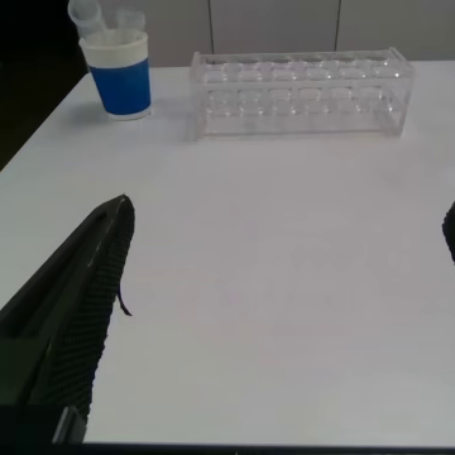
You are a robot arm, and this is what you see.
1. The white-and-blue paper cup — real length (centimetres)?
~10.0cm
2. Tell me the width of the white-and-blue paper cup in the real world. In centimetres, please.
~6.4cm
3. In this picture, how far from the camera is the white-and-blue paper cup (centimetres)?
~46.0cm
